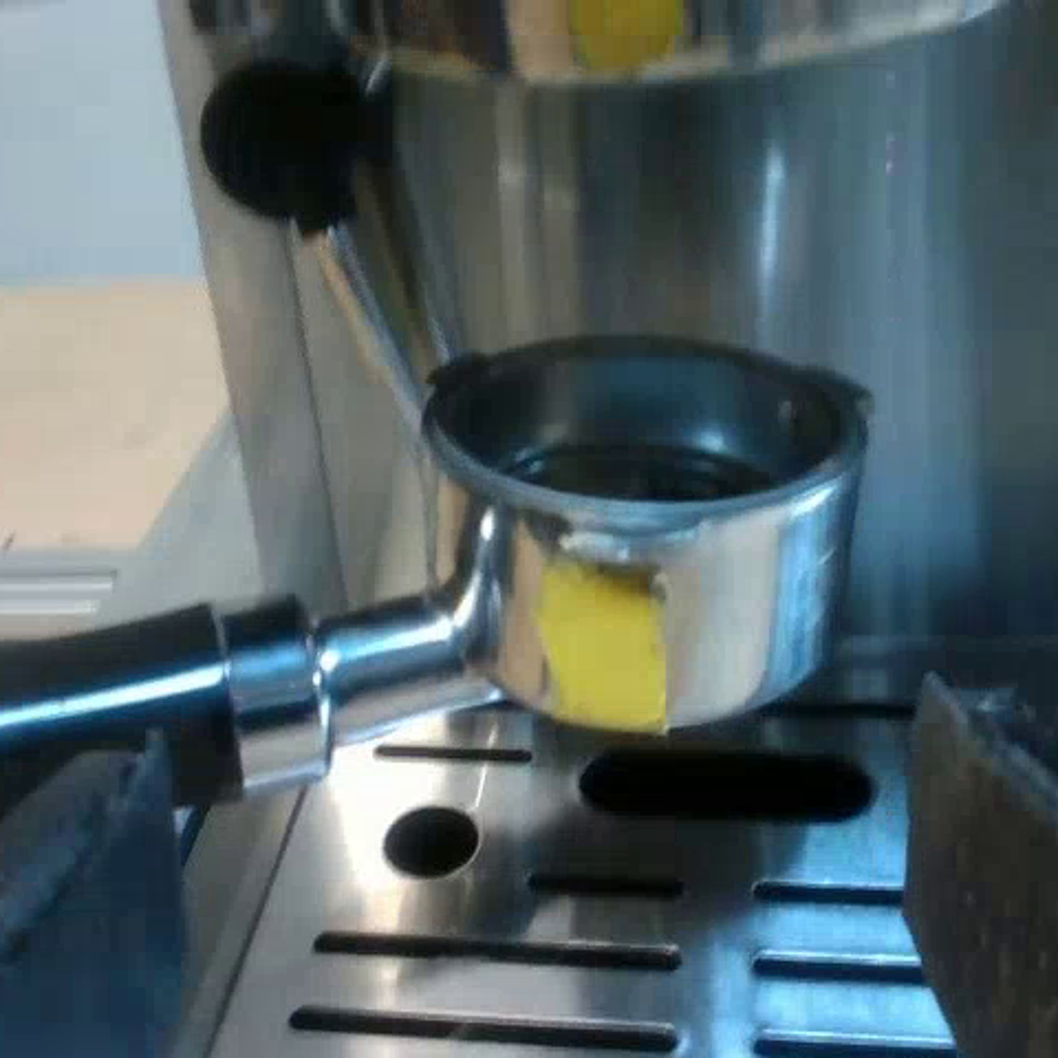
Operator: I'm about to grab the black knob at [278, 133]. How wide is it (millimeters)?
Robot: 28
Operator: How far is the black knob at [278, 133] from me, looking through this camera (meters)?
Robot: 0.237
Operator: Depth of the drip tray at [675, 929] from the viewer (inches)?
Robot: 9.4
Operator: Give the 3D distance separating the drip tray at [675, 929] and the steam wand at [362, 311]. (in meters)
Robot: 0.127
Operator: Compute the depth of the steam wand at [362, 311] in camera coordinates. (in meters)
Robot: 0.255
